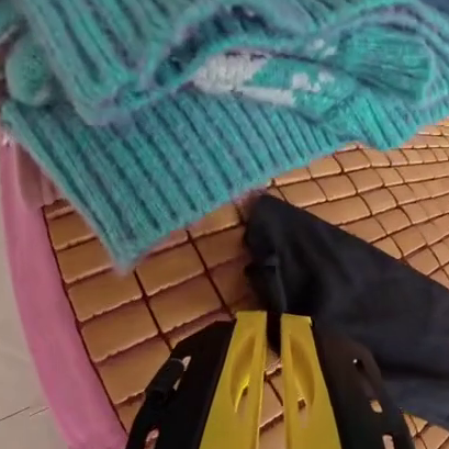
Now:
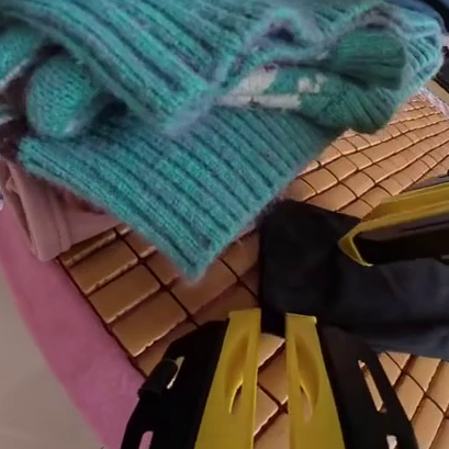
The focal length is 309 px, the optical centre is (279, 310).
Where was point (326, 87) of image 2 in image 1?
[330, 87]
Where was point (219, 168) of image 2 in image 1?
[174, 159]
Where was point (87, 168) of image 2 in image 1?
[44, 138]
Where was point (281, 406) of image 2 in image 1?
hidden
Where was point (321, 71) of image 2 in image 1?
[327, 69]
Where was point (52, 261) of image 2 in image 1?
[37, 210]
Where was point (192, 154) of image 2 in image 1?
[150, 138]
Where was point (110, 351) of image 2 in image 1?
[62, 310]
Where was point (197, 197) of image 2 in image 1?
[138, 186]
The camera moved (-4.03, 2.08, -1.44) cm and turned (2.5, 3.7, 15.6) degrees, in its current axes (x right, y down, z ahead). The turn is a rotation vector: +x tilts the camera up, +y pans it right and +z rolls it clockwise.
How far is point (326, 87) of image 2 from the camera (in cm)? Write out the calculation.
Match in image 1: (330, 87)
Lens distortion: too large to triangulate
Depth by eye ~ 14.9 cm
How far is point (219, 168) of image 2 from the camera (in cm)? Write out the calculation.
Match in image 1: (174, 159)
Lens distortion: too large to triangulate
Depth by eye ~ 13.2 cm
